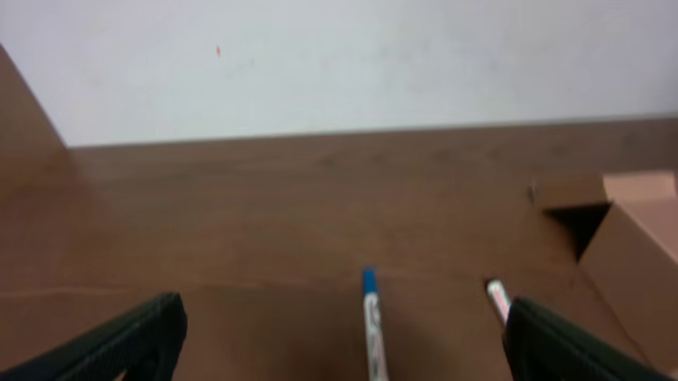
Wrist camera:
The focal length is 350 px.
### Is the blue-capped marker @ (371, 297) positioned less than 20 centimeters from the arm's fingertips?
no

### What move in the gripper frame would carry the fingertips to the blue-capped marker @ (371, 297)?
3.2 centimeters to the right, then 19.5 centimeters down, then 21.2 centimeters forward

